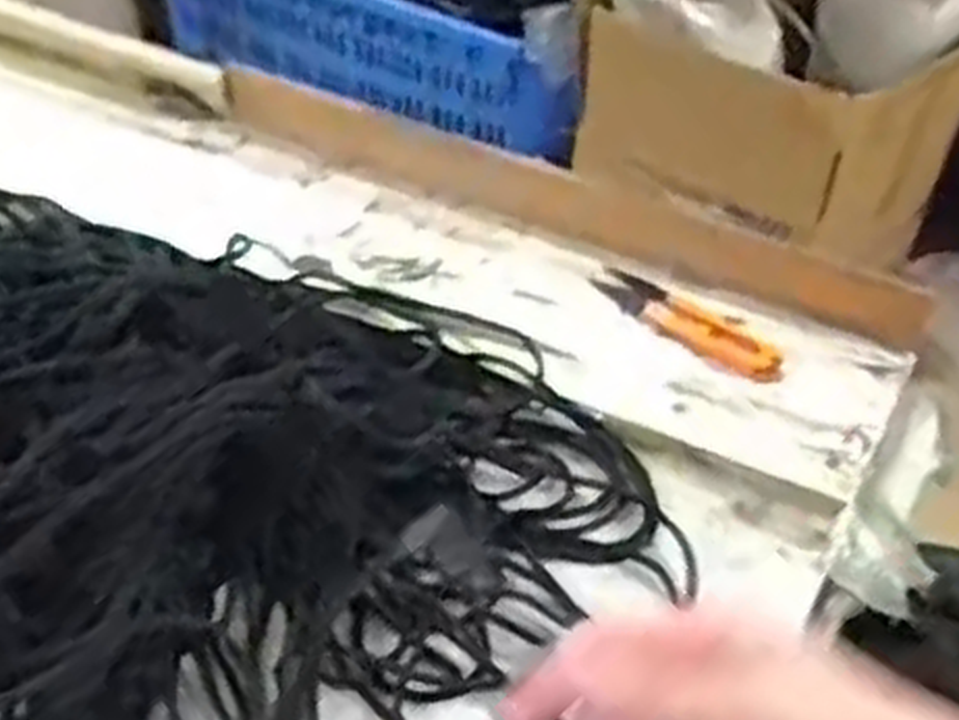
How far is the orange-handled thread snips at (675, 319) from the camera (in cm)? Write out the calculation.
Edges: (597, 276), (780, 376)
Real size ≈ 9.6 cm
Size in pixels = √((780 − 597)² + (376 − 276)²) = 209 px
Focal length ≈ 1360 px
Depth = focal length × real size / size in pixels = 1360 × 9.6 / 209 = 62.5 cm
